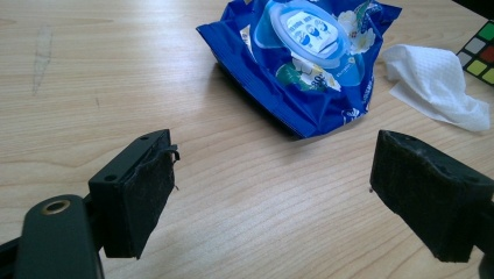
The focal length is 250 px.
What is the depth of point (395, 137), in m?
0.086
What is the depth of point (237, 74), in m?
0.177
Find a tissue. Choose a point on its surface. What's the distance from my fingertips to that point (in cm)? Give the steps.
Where the fingertips would meet: pixel (268, 156), depth ≈ 11.4 cm
Tissue: pixel (425, 69), depth ≈ 23.2 cm
Forward = object depth − fingertip depth = 23.2 − 11.4 = 11.8 cm
Right of the fingertips ≈ 15.6 cm
Down from the fingertips ≈ -7.3 cm
Straight-line distance = √(forward² + right² + down²) = √(11.8² + 15.6² + (-7.3)²) = 20.9 cm
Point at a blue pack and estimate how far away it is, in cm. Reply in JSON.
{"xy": [295, 48], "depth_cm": 20.8}
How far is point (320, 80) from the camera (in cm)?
19.6
